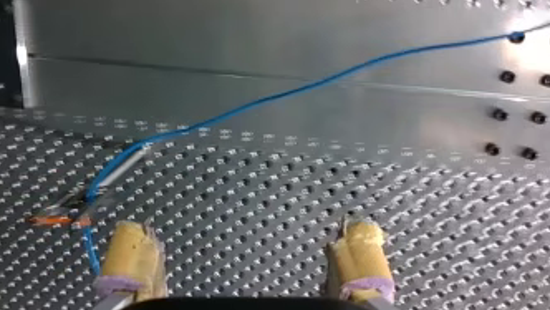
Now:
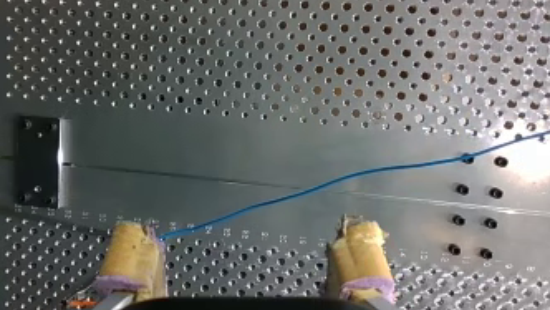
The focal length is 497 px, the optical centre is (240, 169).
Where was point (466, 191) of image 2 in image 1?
[511, 79]
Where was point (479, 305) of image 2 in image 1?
[516, 212]
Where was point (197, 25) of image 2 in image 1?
out of view
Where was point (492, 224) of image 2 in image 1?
[540, 119]
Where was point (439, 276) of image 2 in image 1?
[472, 179]
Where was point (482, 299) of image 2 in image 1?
[521, 205]
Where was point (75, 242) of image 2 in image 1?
[51, 148]
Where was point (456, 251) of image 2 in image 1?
[494, 151]
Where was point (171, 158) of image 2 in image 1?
[153, 45]
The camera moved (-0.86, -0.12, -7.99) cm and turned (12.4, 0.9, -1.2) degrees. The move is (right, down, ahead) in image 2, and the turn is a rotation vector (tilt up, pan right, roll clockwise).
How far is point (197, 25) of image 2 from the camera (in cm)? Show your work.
Same point in image 1: out of view, so can't triangulate
Depth by eye ≈ 50.2 cm
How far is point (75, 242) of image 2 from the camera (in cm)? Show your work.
Same point in image 1: (51, 148)
Lens distortion: small
Without the rotation = (51, 148) rotated by (-12.4, -0.9, 1.2) degrees = (39, 253)
Shift in x = 39 - 75 = -36 px
Pixels from centre = 39 - 240 = -201 px
Depth = (focal length · move right - pixels from centre · move ahead) / shift = (497 · (-0.86) - (-201) · (-7.99)) / (-36) = (-427.42 - 1605.99) / (-36) = -2033.41 / (-36) = 56.5 cm
